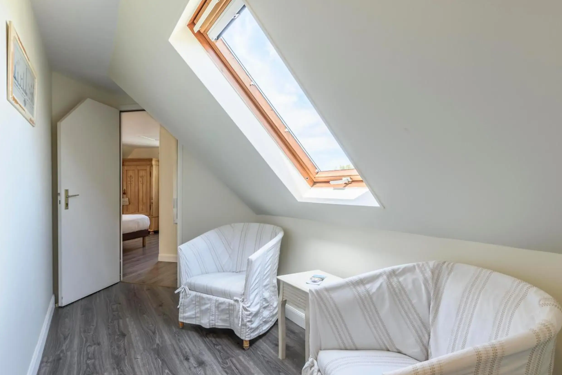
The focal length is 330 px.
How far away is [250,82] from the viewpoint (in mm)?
2161

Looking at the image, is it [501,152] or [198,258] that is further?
[198,258]

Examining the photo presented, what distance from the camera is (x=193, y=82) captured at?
7.02ft

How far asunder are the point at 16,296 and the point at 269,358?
4.98ft

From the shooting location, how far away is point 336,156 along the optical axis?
2.11 meters

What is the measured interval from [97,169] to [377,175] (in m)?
2.98

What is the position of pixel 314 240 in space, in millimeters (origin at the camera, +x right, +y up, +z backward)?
(268, -434, -2632)

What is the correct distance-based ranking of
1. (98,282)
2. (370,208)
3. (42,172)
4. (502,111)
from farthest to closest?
(98,282)
(42,172)
(370,208)
(502,111)

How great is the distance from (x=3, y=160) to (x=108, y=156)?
2.25 meters

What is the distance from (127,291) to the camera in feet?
11.3

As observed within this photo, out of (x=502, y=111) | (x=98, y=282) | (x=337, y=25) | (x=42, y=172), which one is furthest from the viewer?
(x=98, y=282)

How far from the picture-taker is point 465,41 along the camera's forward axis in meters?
0.89

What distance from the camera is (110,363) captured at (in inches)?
80.2

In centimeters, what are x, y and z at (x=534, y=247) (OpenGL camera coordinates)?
(99, -24, -133)

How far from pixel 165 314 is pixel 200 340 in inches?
24.8

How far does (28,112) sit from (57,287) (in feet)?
6.25

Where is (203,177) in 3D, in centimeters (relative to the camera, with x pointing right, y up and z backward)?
(-87, 10, -360)

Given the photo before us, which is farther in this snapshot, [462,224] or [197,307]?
[197,307]

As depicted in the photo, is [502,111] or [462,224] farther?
[462,224]

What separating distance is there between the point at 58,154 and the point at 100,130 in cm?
60

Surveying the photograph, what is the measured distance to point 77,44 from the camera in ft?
8.42

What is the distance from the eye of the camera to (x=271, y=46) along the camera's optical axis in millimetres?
1861

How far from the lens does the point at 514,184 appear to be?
1.15 m
